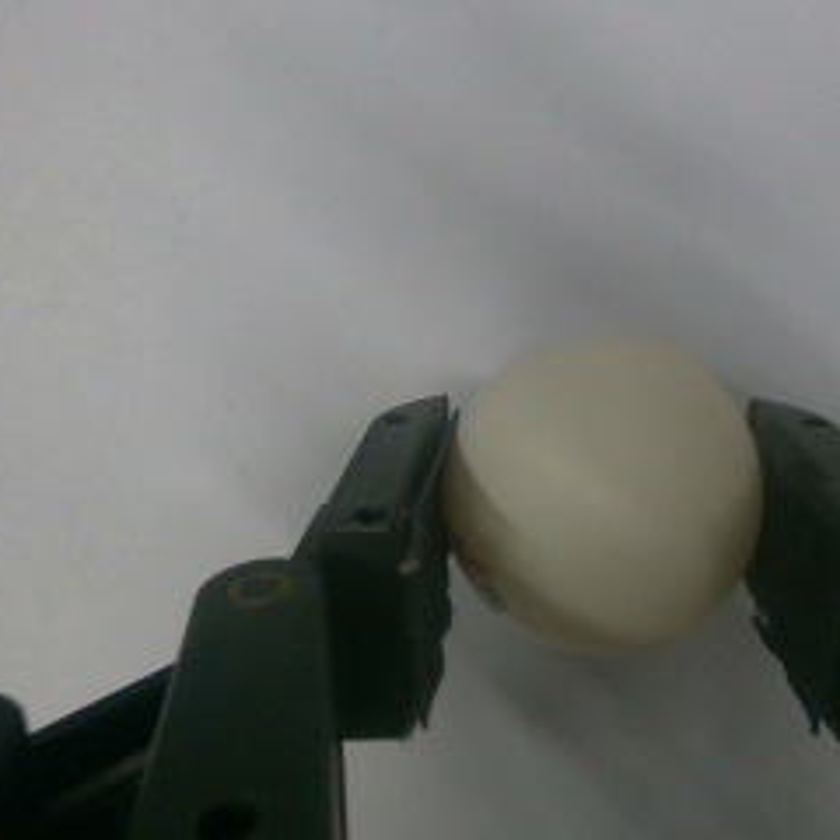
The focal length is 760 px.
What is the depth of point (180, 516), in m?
0.12
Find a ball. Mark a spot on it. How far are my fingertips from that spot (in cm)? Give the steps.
Where the fingertips would meet: pixel (580, 463), depth: about 11.2 cm
Ball: pixel (600, 467), depth: about 7.0 cm
Ahead = object depth - fingertip depth = 7.0 - 11.2 = -4.2 cm
Right of the fingertips: about -0.1 cm
Down from the fingertips: about -0.2 cm
Straight-line distance = sqrt(ahead^2 + right^2 + down^2) = sqrt((-4.2)^2 + (-0.1)^2 + (-0.2)^2) = 4.2 cm
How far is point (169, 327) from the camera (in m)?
0.12
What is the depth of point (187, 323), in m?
0.12
